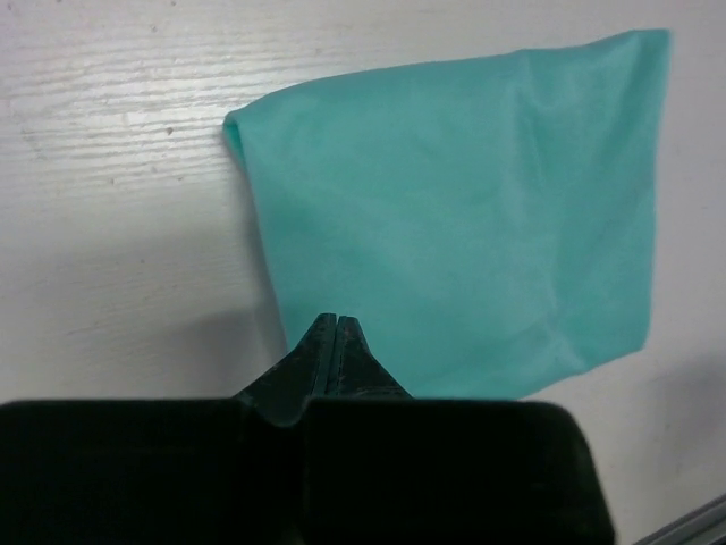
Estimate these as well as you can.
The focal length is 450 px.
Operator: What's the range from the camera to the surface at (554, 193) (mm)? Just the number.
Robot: 254
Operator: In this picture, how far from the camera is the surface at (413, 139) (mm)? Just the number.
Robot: 216
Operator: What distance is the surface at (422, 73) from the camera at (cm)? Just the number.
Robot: 21.5
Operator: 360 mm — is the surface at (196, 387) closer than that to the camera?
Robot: yes
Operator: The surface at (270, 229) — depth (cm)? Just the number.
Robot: 19.3
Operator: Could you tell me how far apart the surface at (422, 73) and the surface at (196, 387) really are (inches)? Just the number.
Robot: 7.6
